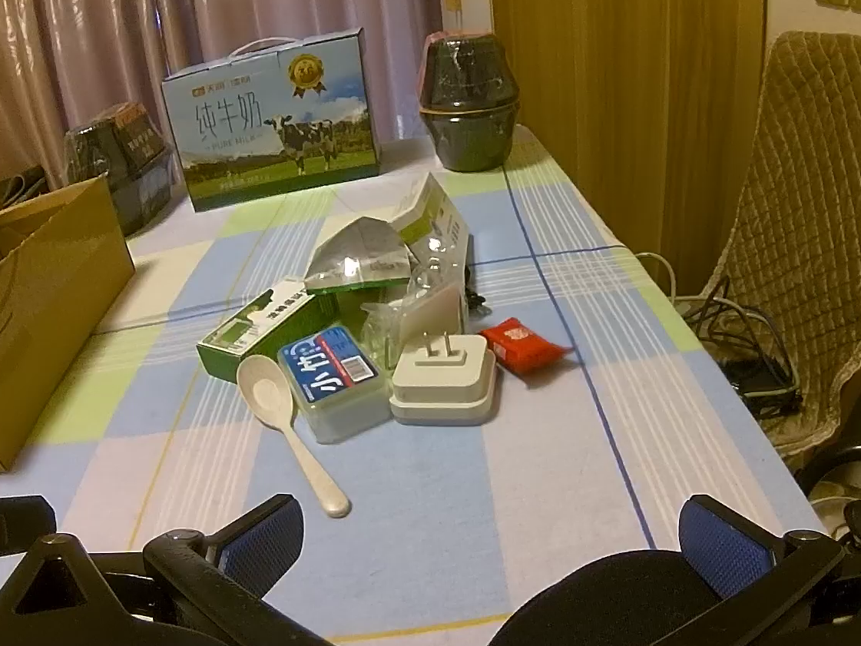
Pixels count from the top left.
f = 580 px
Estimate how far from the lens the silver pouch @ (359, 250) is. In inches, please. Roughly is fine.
17 inches.
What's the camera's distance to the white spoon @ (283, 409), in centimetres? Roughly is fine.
38 centimetres.
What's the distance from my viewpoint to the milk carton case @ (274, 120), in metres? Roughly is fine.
0.67 metres.
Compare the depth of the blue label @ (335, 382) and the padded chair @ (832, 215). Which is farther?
The padded chair.
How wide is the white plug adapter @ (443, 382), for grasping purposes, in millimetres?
67 millimetres.
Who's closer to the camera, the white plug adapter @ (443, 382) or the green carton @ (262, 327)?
The white plug adapter.
